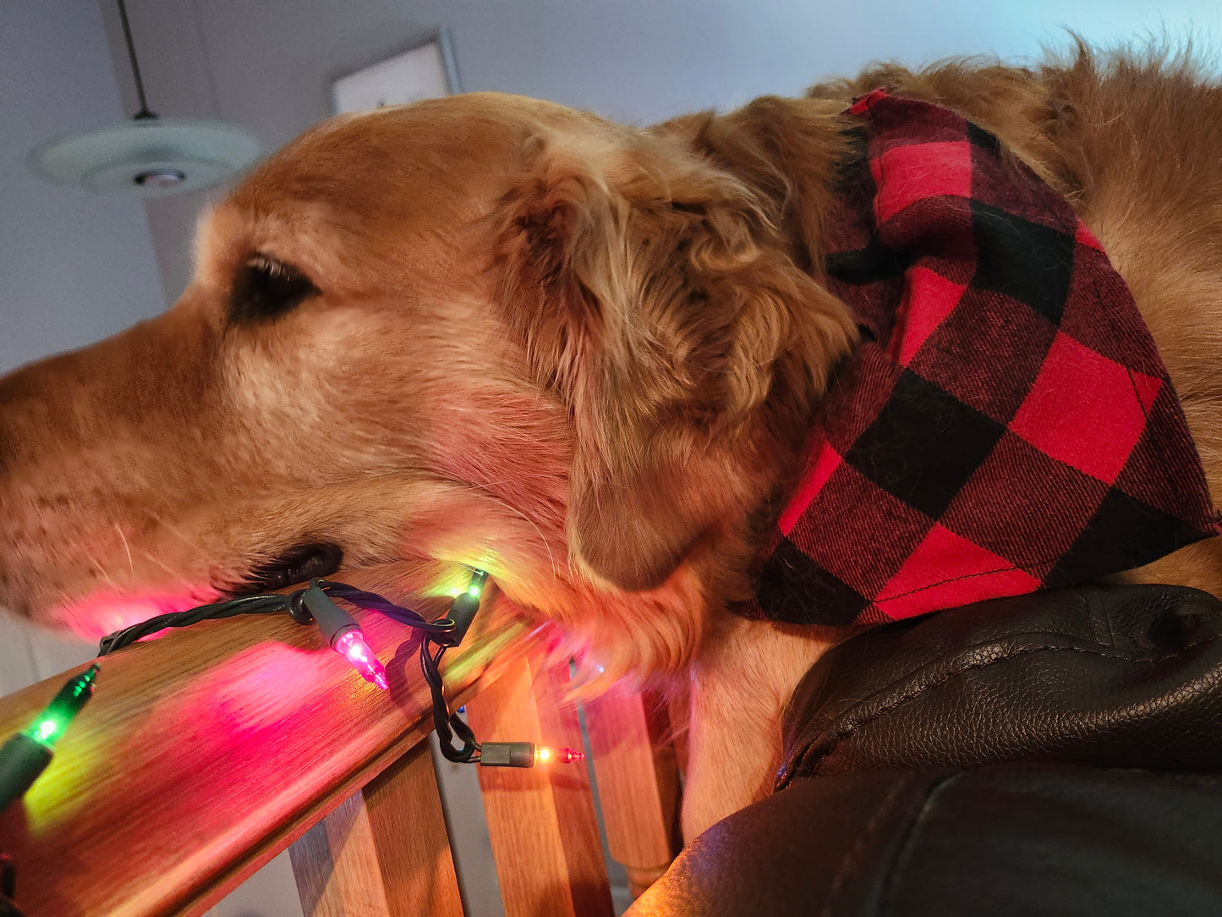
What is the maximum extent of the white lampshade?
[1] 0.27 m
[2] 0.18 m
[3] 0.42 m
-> 3
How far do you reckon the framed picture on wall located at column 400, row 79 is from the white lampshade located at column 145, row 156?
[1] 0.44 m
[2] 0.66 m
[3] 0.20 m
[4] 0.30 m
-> 2
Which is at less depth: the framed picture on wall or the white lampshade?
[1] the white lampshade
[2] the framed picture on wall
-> 1
